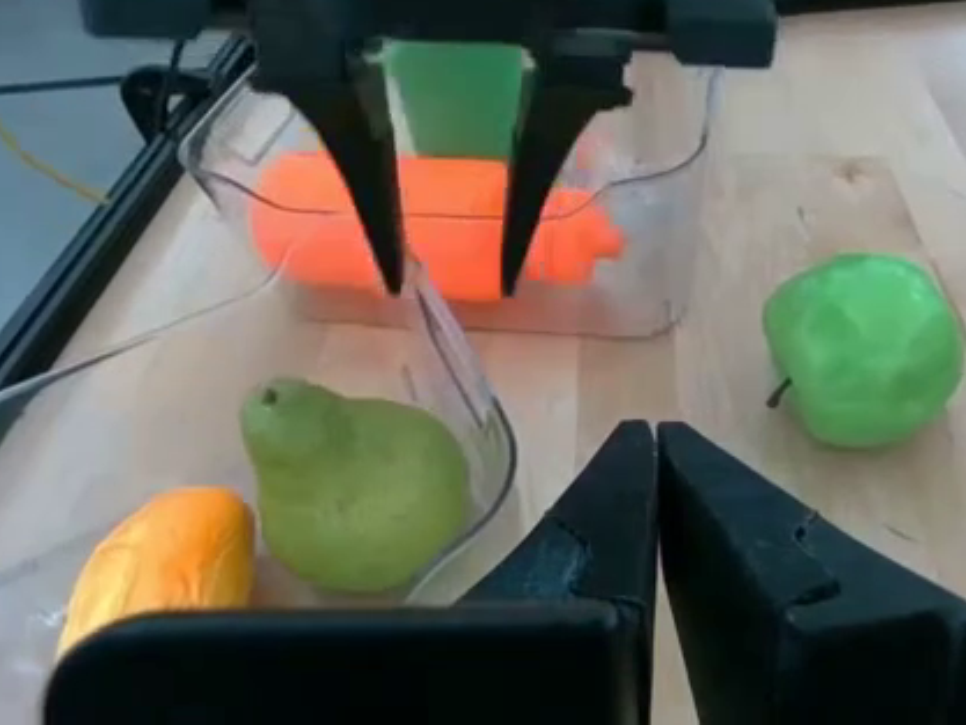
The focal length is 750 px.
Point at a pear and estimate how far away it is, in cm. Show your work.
Pixel: (357, 457)
Endpoints: (258, 486), (466, 486)
Apparent size = 466 − 258 = 208 px
Real size ≈ 7.7 cm
Distance = focal length × real size / apparent size = 750 × 7.7 / 208 = 27.8 cm
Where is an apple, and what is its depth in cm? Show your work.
Pixel: (862, 332)
Endpoints: (856, 253), (872, 444)
Apparent size = √((872 − 856)² + (444 − 253)²) = 192 px
Real size ≈ 7.7 cm
Distance = focal length × real size / apparent size = 750 × 7.7 / 192 = 30.1 cm
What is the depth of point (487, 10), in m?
0.159
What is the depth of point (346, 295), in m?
0.407
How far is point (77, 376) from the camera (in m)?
0.415
